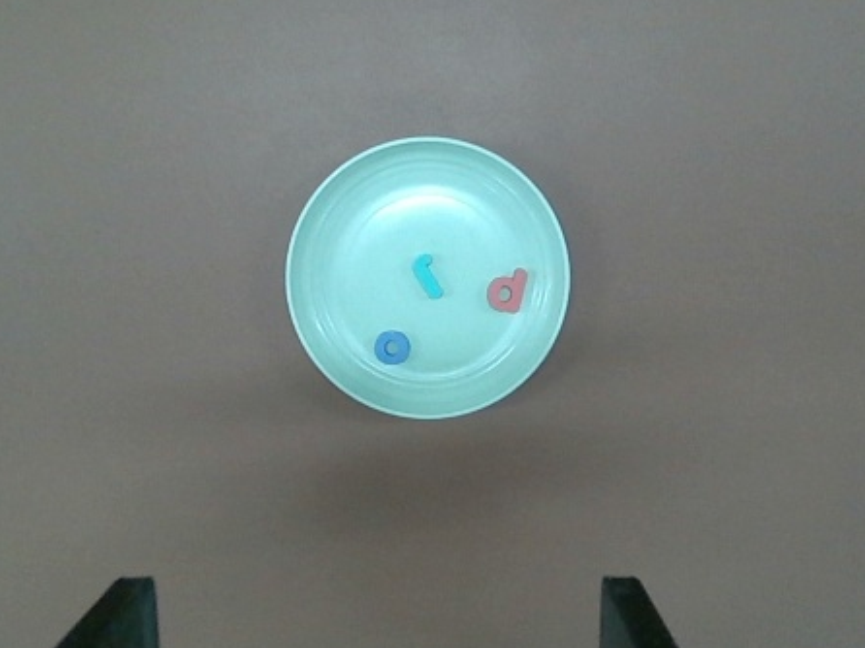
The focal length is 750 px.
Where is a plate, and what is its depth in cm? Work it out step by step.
Pixel: (429, 257)
Edges: (286, 278), (569, 278)
Span in pixels = 569 − 286 = 283 px
Actual span ≈ 19.7 cm
Depth = focal length × actual span / span in pixels = 750 × 19.7 / 283 = 52.2 cm
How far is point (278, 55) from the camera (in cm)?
52.8
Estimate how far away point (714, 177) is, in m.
0.541
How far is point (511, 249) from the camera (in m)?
0.538
